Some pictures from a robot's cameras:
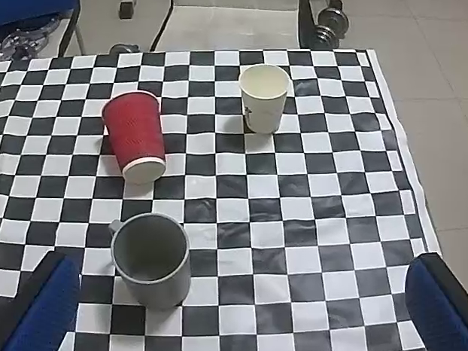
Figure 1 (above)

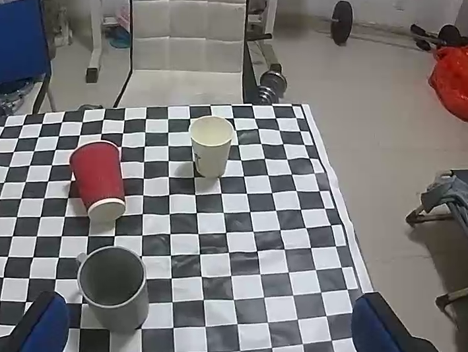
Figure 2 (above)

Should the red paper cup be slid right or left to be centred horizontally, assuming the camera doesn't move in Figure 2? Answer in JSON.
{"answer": "right"}

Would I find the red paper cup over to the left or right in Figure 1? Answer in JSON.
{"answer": "left"}

